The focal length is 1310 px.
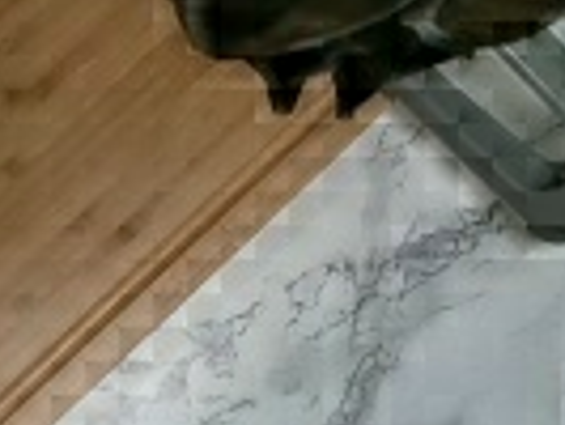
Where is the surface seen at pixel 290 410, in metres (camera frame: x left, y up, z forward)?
(-0.004, -0.083, 0.551)

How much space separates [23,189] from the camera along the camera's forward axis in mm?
523

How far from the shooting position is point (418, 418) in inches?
22.08

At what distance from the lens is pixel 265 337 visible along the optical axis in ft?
1.813

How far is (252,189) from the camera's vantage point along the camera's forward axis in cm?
53.9

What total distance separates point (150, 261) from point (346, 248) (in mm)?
86

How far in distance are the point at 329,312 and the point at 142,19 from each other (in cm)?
14.4

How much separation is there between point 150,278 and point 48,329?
1.82 inches

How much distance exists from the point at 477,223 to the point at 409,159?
3.9 centimetres

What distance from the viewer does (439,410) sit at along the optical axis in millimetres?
563

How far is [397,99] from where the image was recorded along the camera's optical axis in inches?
21.38

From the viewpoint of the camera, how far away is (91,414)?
536mm

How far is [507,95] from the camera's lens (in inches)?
22.90

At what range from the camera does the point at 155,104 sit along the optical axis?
536 millimetres

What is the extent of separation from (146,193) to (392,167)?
108mm

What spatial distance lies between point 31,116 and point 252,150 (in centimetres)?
9.1

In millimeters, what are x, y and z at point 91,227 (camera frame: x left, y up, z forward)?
(77, -6, 527)

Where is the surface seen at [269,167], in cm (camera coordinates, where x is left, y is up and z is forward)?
(0.5, 1.8, 54.3)
